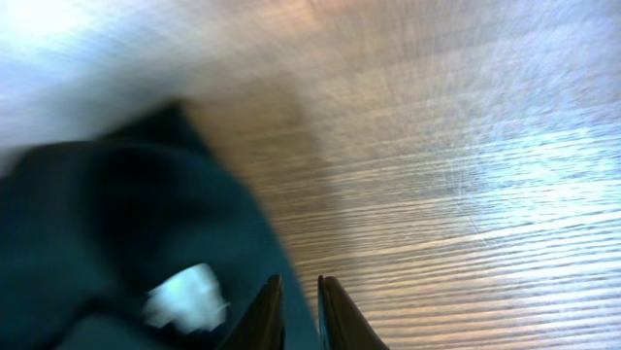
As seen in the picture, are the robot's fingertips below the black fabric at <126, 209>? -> Yes.
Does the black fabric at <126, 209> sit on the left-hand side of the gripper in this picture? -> Yes.
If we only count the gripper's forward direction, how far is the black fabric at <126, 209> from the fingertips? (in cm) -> Roughly 5.8 centimeters ahead of the tips.
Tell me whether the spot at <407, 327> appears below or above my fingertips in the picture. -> In the picture, the spot at <407, 327> is below the fingertips.
